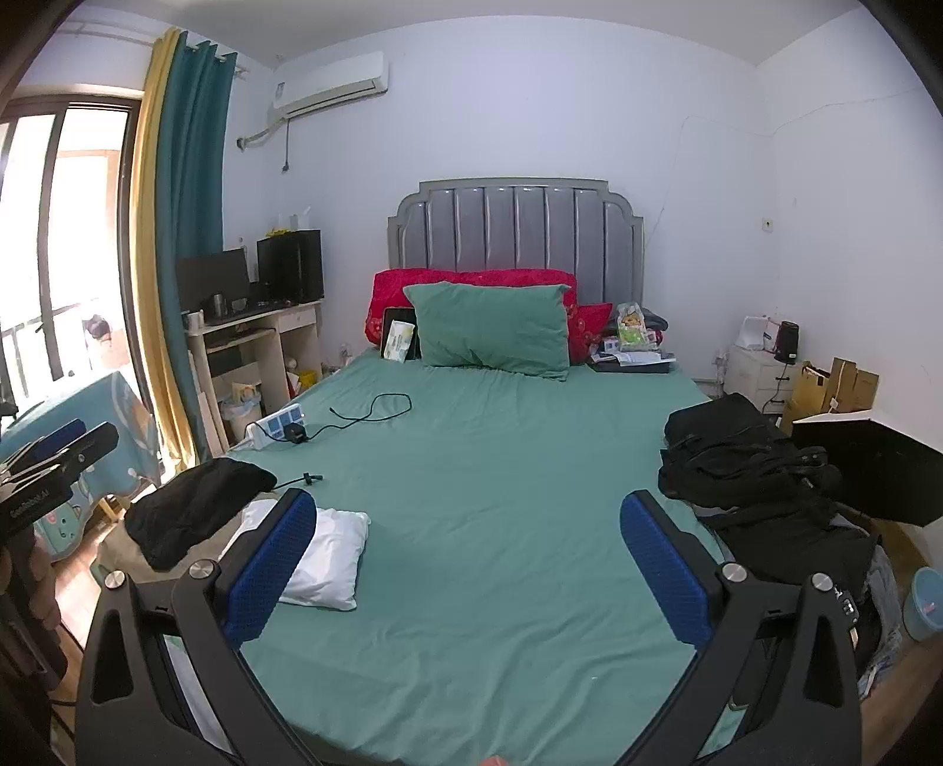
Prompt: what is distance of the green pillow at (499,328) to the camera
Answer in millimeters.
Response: Roughly 1369 mm

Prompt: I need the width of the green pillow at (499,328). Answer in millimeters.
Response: Roughly 318 mm

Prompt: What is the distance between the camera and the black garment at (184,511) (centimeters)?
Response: Roughly 49.0 cm

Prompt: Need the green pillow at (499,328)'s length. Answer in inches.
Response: Roughly 24.0 in

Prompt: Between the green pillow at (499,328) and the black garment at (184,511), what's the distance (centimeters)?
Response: Roughly 118.0 cm

